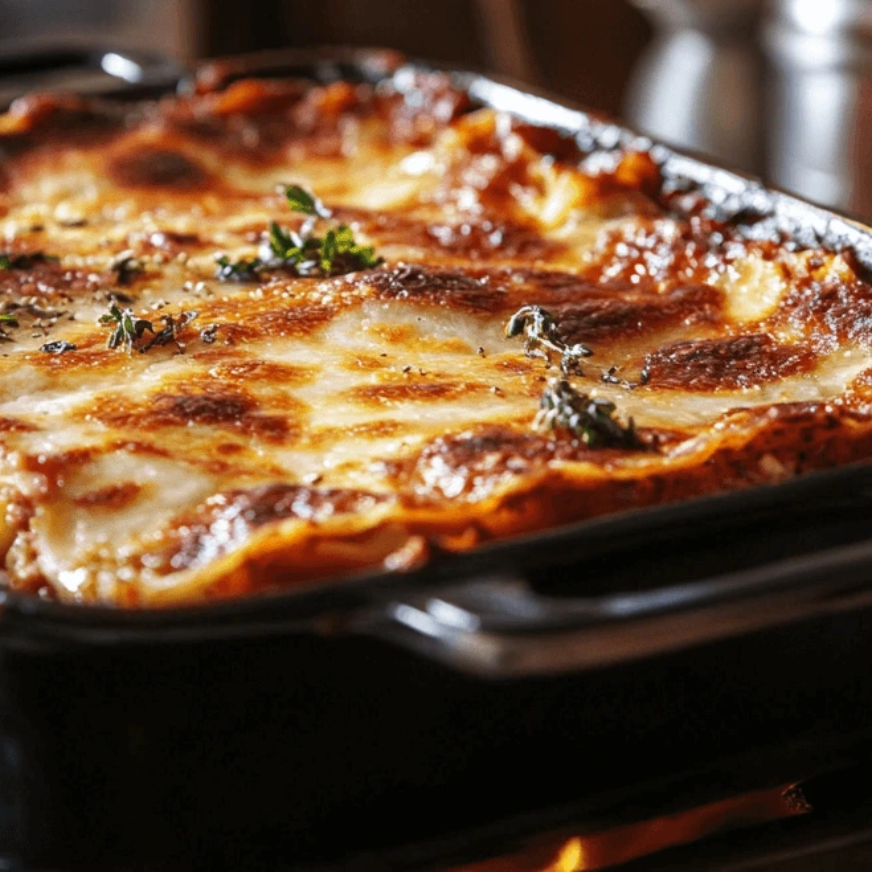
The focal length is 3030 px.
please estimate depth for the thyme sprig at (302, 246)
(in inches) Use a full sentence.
The distance between the lens and the thyme sprig at (302, 246) is 29.5 inches.

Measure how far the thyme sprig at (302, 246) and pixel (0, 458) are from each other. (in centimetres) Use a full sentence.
The distance separating the thyme sprig at (302, 246) and pixel (0, 458) is roughly 12.8 centimetres.

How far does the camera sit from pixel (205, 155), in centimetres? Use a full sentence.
Along the camera's viewing axis, pixel (205, 155) is 81.7 centimetres out.

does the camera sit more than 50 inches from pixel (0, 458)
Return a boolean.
False

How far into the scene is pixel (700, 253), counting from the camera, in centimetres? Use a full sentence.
In this image, the depth of pixel (700, 253) is roughly 74.3 centimetres.

